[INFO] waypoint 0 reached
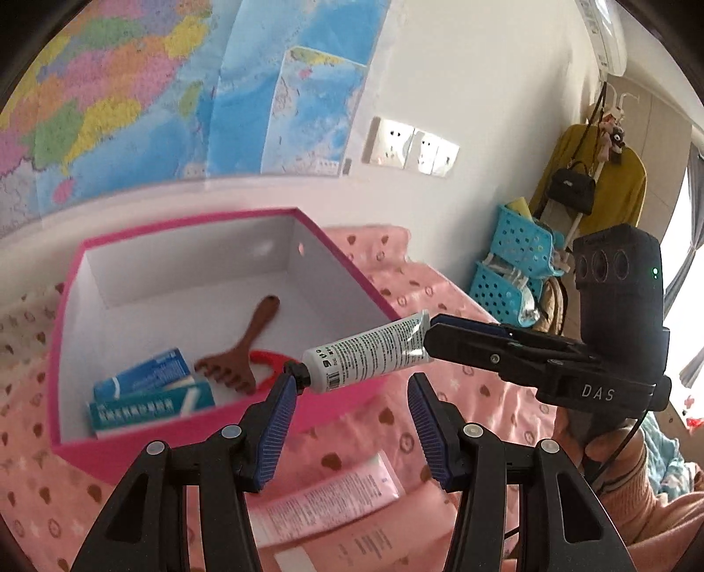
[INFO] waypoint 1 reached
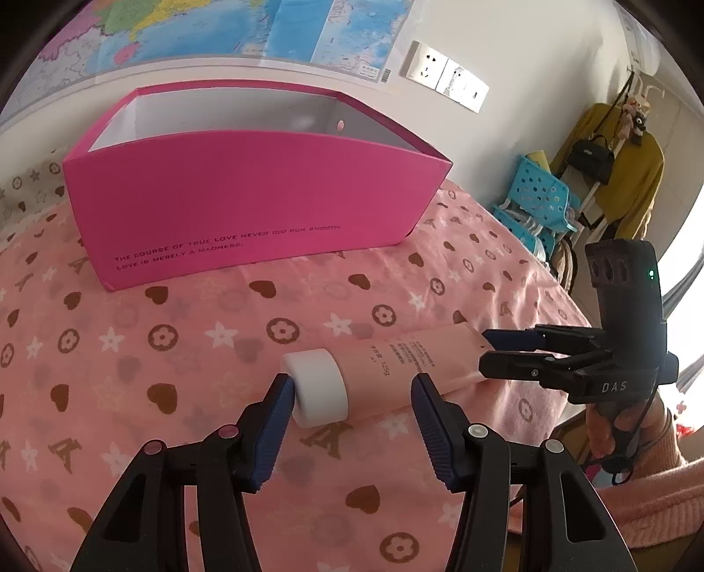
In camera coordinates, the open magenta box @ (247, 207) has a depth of 15.7 cm.
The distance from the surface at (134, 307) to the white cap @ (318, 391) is 14.0 cm.
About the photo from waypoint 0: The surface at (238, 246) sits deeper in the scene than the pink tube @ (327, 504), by 15.9 cm.
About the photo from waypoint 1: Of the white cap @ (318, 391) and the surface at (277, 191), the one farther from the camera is the surface at (277, 191).
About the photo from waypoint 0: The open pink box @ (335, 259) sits 29.4 cm from the camera.
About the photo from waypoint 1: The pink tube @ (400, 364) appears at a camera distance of 14.7 cm.
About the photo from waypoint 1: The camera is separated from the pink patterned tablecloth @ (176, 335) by 14.2 cm.
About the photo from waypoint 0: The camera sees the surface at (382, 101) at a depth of 33.3 cm.
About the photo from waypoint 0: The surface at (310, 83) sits 26.0 cm from the camera.
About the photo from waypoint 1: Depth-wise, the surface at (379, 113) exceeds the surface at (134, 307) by 12.1 cm.
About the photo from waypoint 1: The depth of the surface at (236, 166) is 12.9 cm.
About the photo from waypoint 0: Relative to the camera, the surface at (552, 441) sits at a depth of 6.2 cm.
